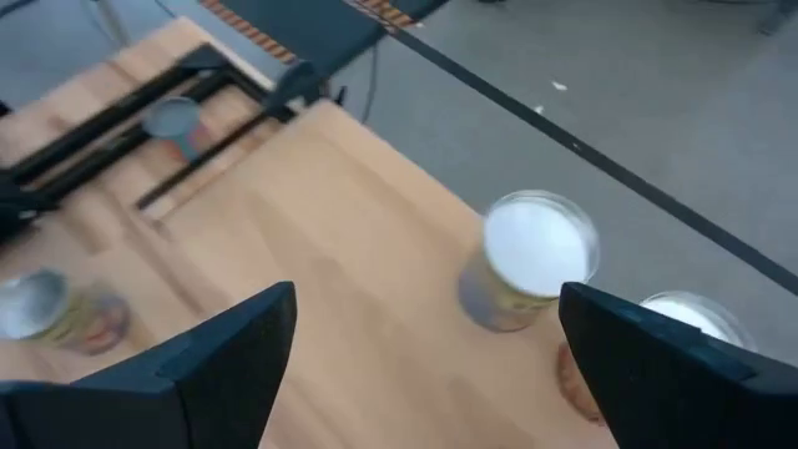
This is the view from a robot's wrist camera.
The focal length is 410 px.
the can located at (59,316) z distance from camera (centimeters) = 36.0
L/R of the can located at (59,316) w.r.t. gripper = left
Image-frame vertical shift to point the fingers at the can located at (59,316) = down
